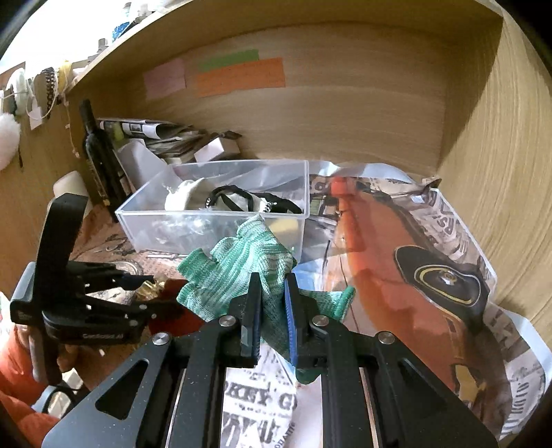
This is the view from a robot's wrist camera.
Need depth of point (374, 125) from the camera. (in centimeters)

roughly 33.3 cm

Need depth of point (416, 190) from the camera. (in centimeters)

roughly 35.6 cm

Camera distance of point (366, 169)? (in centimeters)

roughly 38.8 cm

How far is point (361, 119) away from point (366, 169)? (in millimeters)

roughly 102 mm

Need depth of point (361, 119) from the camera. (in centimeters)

roughly 33.6 cm

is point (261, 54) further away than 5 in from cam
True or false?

true

